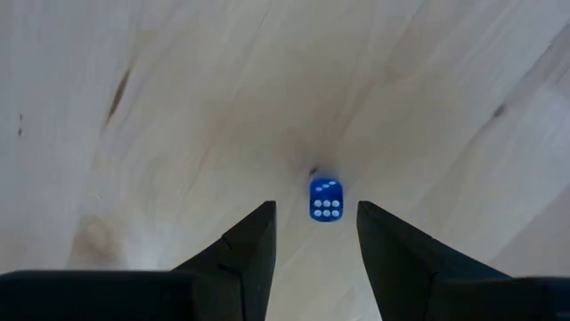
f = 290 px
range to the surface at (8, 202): 0.144 m.
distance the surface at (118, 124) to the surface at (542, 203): 0.193 m.
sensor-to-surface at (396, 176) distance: 0.126 m.
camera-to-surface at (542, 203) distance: 0.128 m.
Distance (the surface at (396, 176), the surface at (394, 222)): 0.045 m.
